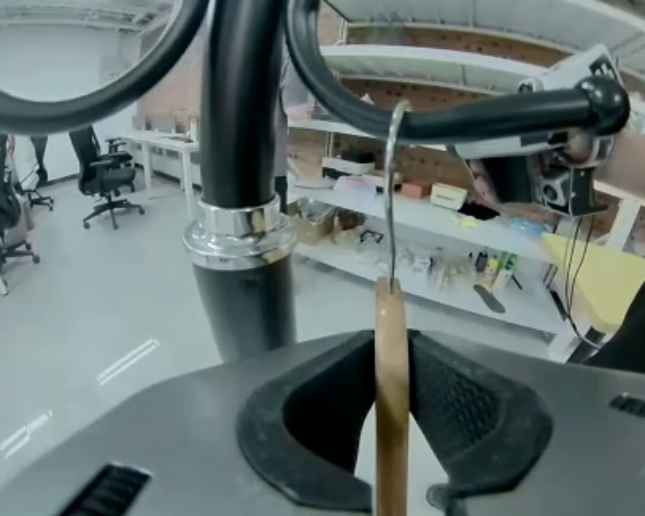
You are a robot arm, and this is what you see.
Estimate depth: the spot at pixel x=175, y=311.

55.4 inches.

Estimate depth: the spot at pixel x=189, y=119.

113.9 inches.

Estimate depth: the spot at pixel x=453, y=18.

35.7 inches.

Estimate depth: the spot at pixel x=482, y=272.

58.4 inches.

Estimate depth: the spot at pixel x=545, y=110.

4.1 inches.

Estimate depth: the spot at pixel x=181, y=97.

111.9 inches.

